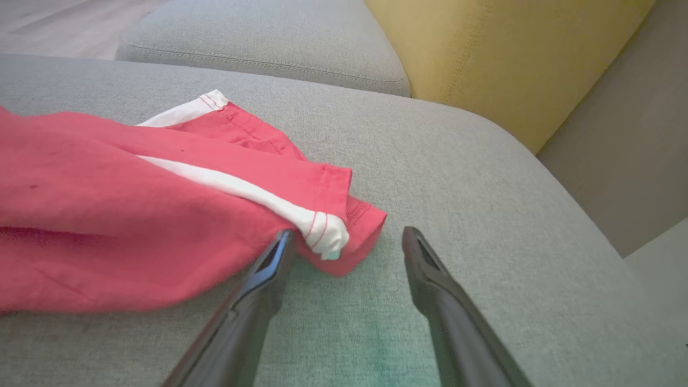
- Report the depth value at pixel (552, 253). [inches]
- 8.2in.
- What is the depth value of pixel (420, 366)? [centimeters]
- 13.3cm.
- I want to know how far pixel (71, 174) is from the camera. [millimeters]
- 97mm.
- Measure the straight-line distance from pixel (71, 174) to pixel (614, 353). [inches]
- 12.1in.
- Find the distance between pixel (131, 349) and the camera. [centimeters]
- 11.2cm.
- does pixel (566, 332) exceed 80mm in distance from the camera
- Yes.
